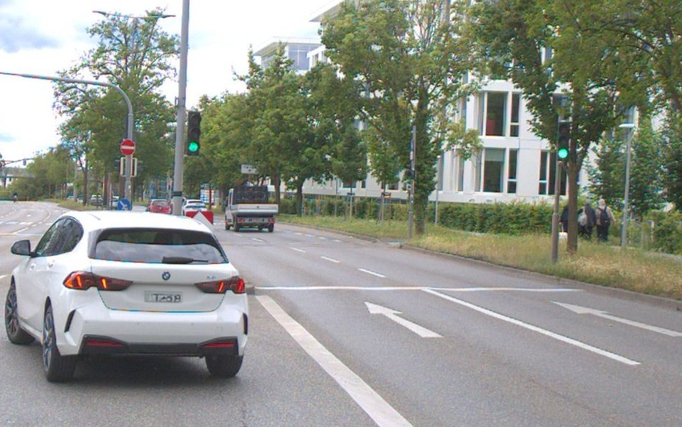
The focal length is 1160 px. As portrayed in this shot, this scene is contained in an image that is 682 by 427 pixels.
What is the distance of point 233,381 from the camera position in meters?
10.3

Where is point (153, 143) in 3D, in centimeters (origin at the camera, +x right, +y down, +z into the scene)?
(-806, -285, 4972)

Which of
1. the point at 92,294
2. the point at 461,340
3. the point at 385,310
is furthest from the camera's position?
the point at 385,310

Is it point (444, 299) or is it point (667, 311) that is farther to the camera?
point (444, 299)

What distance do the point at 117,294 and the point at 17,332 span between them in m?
4.92

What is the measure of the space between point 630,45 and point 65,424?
65.5 ft

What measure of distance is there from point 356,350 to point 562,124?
15.3 m

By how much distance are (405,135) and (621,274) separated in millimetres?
28024

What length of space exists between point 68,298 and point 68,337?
307mm

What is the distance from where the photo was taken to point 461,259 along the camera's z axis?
3297cm

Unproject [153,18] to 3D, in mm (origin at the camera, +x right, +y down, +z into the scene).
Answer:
(-10264, -10231, 63284)

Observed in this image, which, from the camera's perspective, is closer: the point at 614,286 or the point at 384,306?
the point at 384,306

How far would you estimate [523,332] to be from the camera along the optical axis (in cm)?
1517

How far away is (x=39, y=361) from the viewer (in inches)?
459

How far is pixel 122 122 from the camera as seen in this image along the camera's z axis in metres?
48.9

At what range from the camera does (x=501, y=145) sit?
253ft

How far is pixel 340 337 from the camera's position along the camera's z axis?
46.8 feet

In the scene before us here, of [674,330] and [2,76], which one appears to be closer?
[674,330]

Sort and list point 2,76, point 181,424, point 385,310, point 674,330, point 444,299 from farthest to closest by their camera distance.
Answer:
point 2,76, point 444,299, point 385,310, point 674,330, point 181,424

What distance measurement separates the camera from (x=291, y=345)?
1342 centimetres

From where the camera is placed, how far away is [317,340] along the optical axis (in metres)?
13.9

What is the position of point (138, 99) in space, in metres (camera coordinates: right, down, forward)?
(-8.67, -4.65, 49.35)

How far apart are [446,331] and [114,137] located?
117 ft
